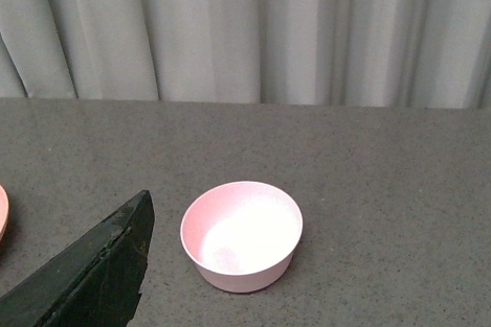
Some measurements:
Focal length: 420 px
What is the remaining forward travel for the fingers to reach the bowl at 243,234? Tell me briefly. That'd be 25.4 centimeters.
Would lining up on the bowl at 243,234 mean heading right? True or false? false
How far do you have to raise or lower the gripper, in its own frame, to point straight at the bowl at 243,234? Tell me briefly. You need 28.5 centimeters down.
